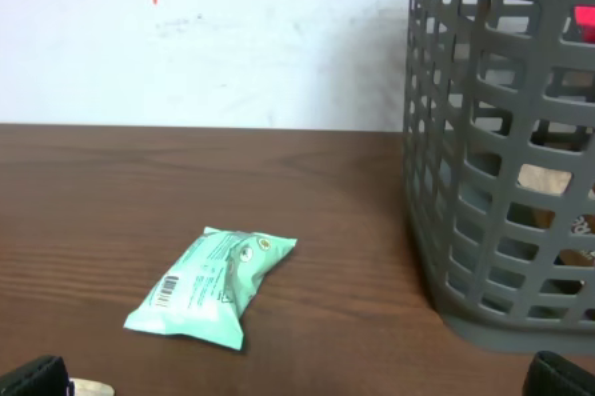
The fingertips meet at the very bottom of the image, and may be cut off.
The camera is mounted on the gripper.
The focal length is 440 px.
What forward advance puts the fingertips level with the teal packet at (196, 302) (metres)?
0.170 metres.
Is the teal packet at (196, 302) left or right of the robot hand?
Left.
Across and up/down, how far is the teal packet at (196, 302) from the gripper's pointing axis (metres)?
Left by 0.052 metres, down by 0.101 metres.
